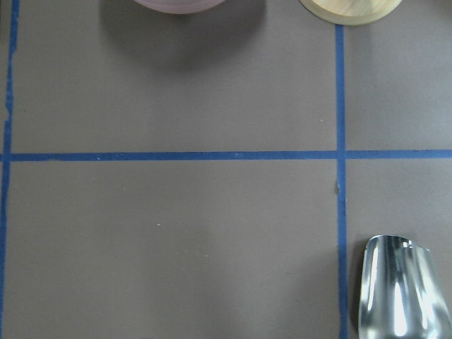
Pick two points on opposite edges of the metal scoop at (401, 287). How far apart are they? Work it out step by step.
True span ≈ 8.7 cm
Endpoints: (361, 287), (440, 287)
Span in the image = 440 - 361 = 79 px
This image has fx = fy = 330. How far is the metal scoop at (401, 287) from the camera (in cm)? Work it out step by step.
Depth = focal length * true span / span in the image = 330 * 8.7 / 79 = 36.3 cm
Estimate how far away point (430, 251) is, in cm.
37.9
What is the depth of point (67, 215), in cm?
40.1
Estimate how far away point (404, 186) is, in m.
0.386
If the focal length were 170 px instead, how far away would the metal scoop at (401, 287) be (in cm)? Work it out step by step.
Depth = focal length * true span / span in the image = 170 * 8.7 / 79 = 18.7 cm
